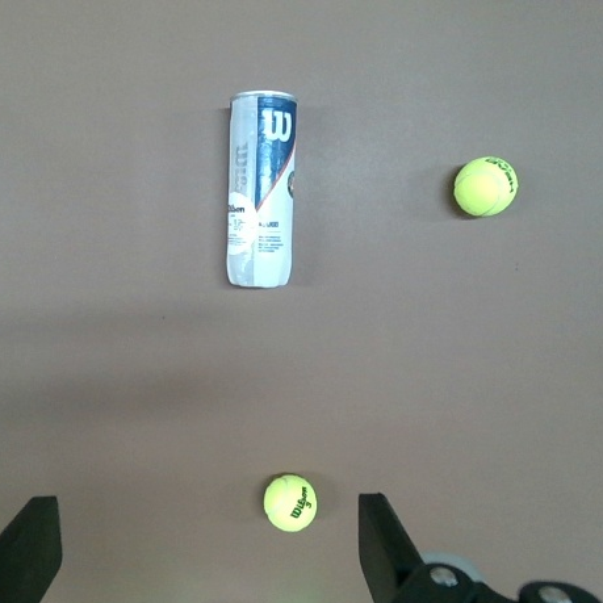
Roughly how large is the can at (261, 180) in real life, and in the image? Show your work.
True size ~ 20.7 cm
Edge pixels: (258, 287), (264, 91)
Size in the image = sqrt((264 - 258)**2 + (287 - 91)**2) = 196 px
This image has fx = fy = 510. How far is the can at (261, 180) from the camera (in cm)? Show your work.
Depth = focal length * true size / size in the image = 510 * 20.7 / 196 = 53.9 cm
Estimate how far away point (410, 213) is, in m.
0.62
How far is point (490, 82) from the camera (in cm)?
59.1
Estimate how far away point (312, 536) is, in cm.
69.4
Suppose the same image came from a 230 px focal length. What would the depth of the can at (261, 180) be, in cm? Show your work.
Depth = focal length * true size / size in the image = 230 * 20.7 / 196 = 24.3 cm
